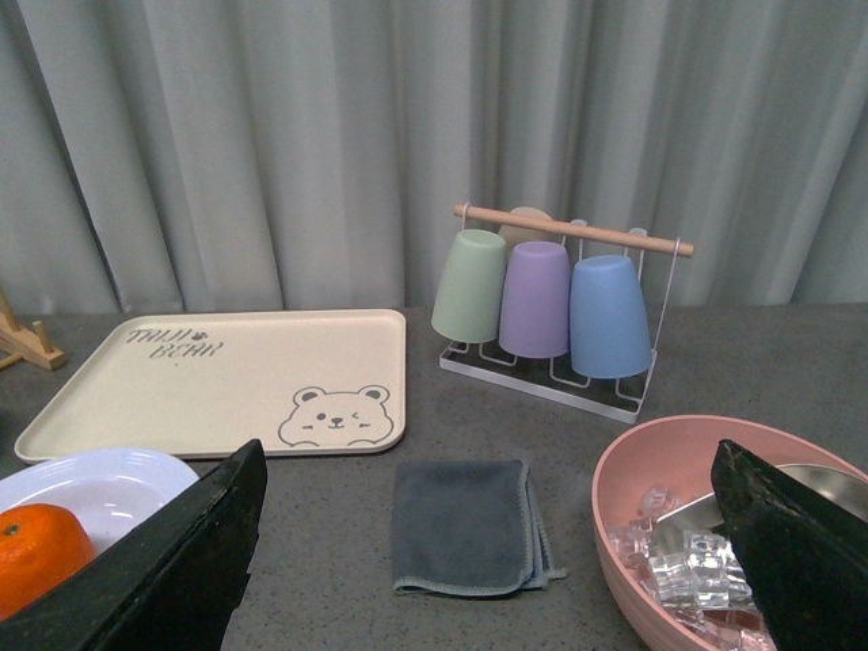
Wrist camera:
With 10 cm more along my pointing direction, would I still be short of the orange? (Y/N)
Answer: Y
Given the wrist camera frame, should the end effector be moved up or down to point directly at the orange?
Answer: down
Along the direction of approach, how far does the pink bowl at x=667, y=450 lie ahead of the tips? [cm]
Answer: 24.4
Should the end effector go left or right so it's aligned with the pink bowl?
Answer: right
If I wanted my jaws lined up with the orange, how far would I slide sideways? [cm] Positive means left.
Answer: 27.1
